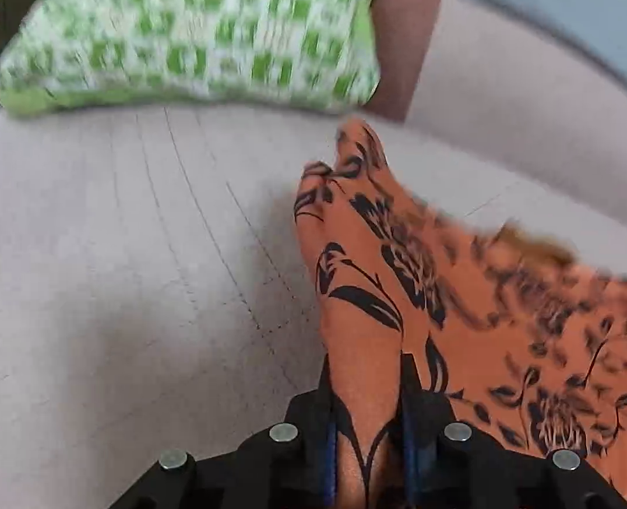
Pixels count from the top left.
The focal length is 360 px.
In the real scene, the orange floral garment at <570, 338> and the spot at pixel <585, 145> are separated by 0.40 m, point to point.
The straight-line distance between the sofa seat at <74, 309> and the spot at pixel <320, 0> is 0.37 m.
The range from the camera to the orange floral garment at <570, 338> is 0.21 m.
